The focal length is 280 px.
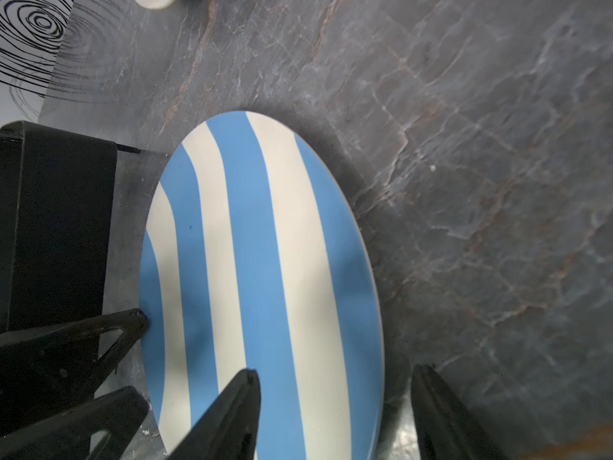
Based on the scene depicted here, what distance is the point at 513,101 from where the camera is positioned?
0.075 metres

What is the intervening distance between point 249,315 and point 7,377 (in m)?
0.161

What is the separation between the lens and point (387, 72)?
10.2cm

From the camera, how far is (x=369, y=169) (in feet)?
0.353

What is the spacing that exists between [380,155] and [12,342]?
0.774ft

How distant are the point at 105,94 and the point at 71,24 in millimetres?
225

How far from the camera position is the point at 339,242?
109mm

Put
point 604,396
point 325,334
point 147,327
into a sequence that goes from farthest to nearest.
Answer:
point 147,327, point 325,334, point 604,396

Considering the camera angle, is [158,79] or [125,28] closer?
[158,79]

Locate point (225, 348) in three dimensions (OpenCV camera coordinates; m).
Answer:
(-0.042, 0.059, 0.159)

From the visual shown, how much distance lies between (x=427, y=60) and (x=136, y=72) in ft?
0.901

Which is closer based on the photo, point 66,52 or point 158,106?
point 158,106

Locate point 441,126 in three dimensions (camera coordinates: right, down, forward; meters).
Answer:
(0.045, -0.032, 0.089)

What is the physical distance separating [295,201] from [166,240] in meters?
0.122

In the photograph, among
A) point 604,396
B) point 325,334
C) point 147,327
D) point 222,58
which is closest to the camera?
point 604,396

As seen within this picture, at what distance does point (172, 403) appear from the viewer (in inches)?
7.73

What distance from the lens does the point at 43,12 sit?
0.483m

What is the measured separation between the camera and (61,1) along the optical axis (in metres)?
0.472

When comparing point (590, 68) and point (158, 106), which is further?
point (158, 106)

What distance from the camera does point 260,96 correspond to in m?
0.152

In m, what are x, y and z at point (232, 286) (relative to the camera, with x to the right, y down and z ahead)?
(-0.038, 0.028, 0.155)

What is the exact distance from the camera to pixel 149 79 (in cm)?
24.9

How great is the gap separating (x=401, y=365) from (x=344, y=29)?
0.126 metres
